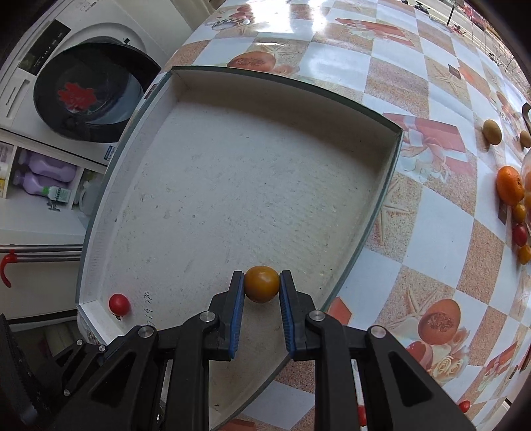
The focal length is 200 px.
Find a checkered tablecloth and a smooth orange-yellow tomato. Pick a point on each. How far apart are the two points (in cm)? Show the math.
Checkered tablecloth: at (431, 232), depth ≈ 11.4 cm
Smooth orange-yellow tomato: at (261, 283), depth ≈ 10.9 cm
Gap across the image ≈ 13.2 cm
Depth gap = 11.4 − 10.9 = 0.5 cm
Distance = √(gap across the image² + depth gap²) = √(13.2² + 0.5²) = 13.2 cm
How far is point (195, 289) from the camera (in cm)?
14.9
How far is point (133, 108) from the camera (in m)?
0.533
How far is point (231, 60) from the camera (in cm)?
16.7
